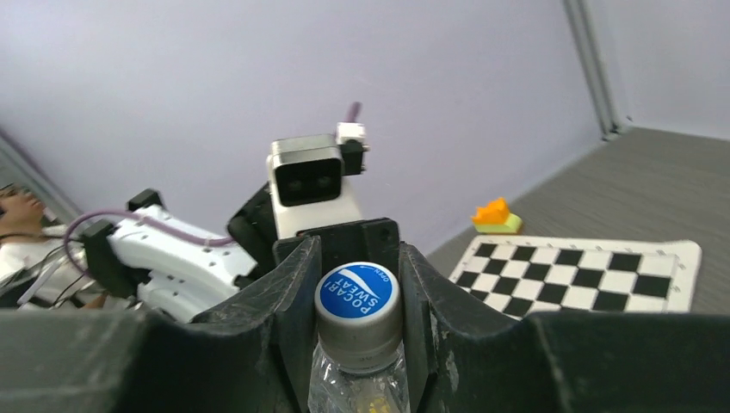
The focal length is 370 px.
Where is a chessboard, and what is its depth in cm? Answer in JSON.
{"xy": [530, 274], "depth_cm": 57.6}
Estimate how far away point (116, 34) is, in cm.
60.5
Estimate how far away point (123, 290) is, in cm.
45.3
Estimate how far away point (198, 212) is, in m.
0.723
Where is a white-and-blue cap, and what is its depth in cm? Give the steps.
Location: (358, 290)
Endpoints: (354, 263), (363, 371)
Span in the image = √((363 - 354)² + (371 - 263)²) = 108 px
True span ≈ 3.6 cm
Distance from the camera = focal length × true span / span in the image = 370 × 3.6 / 108 = 12.3 cm
